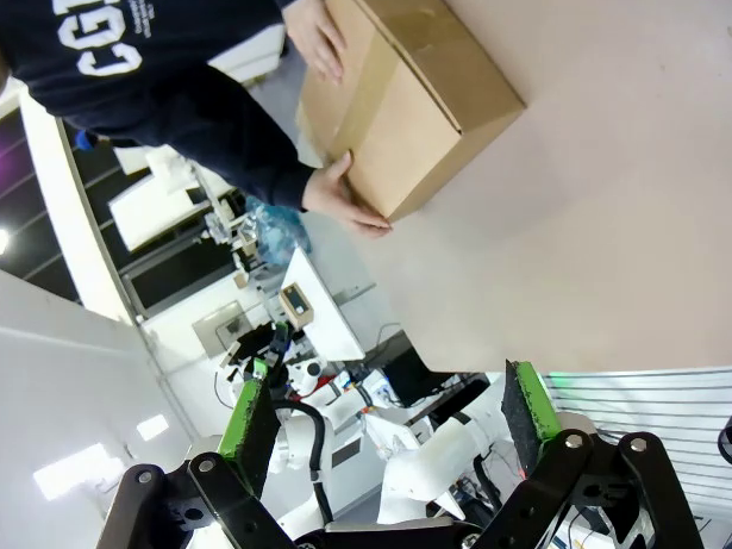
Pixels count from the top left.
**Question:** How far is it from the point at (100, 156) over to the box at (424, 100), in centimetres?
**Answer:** 533.5 cm

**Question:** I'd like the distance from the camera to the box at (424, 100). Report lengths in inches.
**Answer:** 16.6 in

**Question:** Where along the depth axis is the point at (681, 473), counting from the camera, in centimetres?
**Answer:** 59.6 cm

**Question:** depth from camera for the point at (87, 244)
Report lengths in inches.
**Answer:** 166.8 in

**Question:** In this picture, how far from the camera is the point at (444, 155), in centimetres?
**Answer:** 44.0 cm

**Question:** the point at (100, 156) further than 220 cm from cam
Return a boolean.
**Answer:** true

